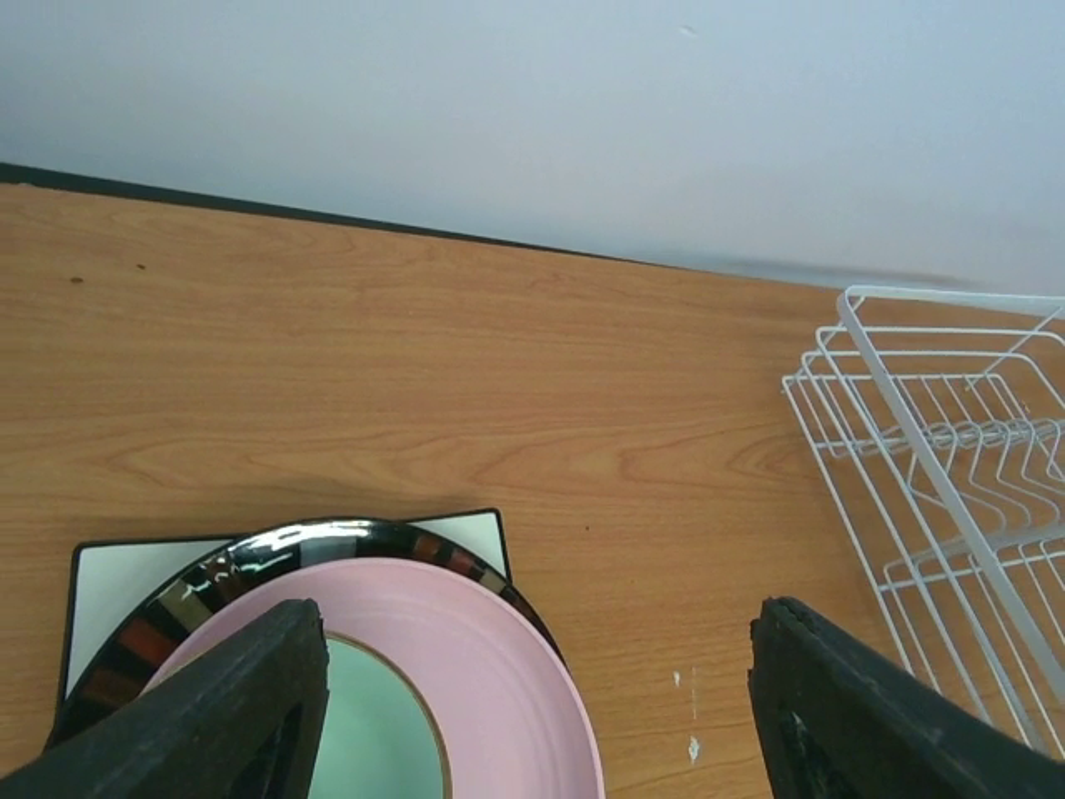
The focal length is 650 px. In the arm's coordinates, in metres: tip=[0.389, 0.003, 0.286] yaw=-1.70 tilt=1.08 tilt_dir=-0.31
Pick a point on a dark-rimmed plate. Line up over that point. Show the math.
Dark-rimmed plate: pixel (238, 566)
Where the gripper would land: (374, 774)
Error right in the image ≈ -0.071 m
Error up in the image ≈ 0.086 m
Image right, in the arm's axes = (cos(yaw), sin(yaw)) = (cos(-1.70), sin(-1.70)) = (-0.129, -0.992)
Image up, in the arm's axes = (-sin(yaw), cos(yaw)) = (0.992, -0.129)
Move = error right × image right + error up × image up = -0.071 × (-0.129, -0.992) + 0.086 × (0.992, -0.129) = (0.094, 0.059) m
Goal = tip + move = (0.389, 0.003) + (0.094, 0.059) = (0.483, 0.062) m
Distance to move = √(0.094² + 0.059²) = 0.111 m
Lined up before moving (within 0.02 m)? 0.111 ≥ 0.02, so no
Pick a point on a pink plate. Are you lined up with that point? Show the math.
Pink plate: pixel (493, 683)
Where the gripper would land: (374, 774)
Error right in the image ≈ 0.054 m
Error up in the image ≈ 0.043 m
Image right, in the arm's axes = (cos(yaw), sin(yaw)) = (cos(-1.70), sin(-1.70)) = (-0.129, -0.992)
Image up, in the arm's axes = (-sin(yaw), cos(yaw)) = (0.992, -0.129)
Move = error right × image right + error up × image up = 0.054 × (-0.129, -0.992) + 0.043 × (0.992, -0.129) = (0.036, -0.059) m
Goal = tip + move = (0.389, 0.003) + (0.036, -0.059) = (0.425, -0.056) m
Distance to move = √(0.036² + (-0.059)²) = 0.069 m
Lined up (within 0.02 m)? 0.069 ≥ 0.02, so no
